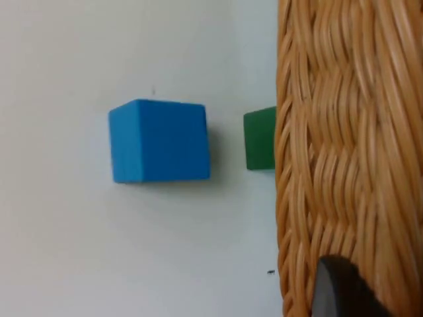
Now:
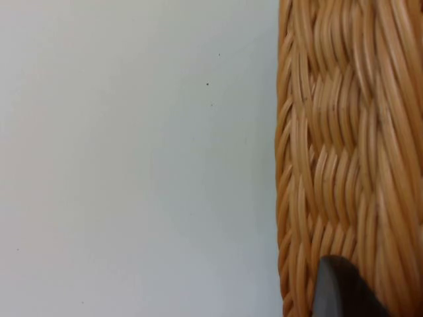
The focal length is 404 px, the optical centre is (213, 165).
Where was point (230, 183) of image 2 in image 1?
out of view
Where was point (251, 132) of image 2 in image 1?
out of view
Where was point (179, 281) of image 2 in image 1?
out of view
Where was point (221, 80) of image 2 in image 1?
out of view
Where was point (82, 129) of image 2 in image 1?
out of view
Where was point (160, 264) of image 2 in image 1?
out of view
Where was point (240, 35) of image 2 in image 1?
out of view
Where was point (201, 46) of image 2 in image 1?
out of view
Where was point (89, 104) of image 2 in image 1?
out of view
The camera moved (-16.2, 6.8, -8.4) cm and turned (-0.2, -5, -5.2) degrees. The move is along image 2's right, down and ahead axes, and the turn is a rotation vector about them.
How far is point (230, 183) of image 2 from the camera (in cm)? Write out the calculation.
In image 1: out of view, so can't triangulate
Depth by eye: about 32.0 cm
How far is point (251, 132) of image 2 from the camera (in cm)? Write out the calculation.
In image 1: out of view, so can't triangulate
Depth by eye: about 33.2 cm
